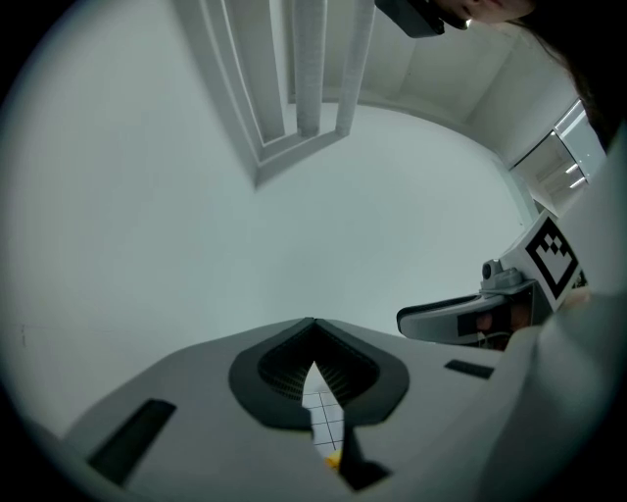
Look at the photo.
### From where this photo was taken, how far away is the point at column 424, row 181? Report lengths in mm.
716 mm.

### Distance of the point at column 218, row 231 relative to the point at column 376, row 223? Report lengths in mm.
611 mm.

### Is the point at column 386, row 183 nearer than 400 mm to the camera or not?
No.

### need distance the point at column 386, row 183 to the point at column 212, row 204
Report lengths in mm.
778 mm.

### Report the depth value at the point at column 212, row 204. Report lengths in mm.
352 mm.

### Distance between the point at column 424, row 181 and the point at column 278, row 249 please
Report lengths in mm.
907 mm.

### Estimate the camera's range to the point at column 376, row 223. Report lengths in mm.
627 mm.

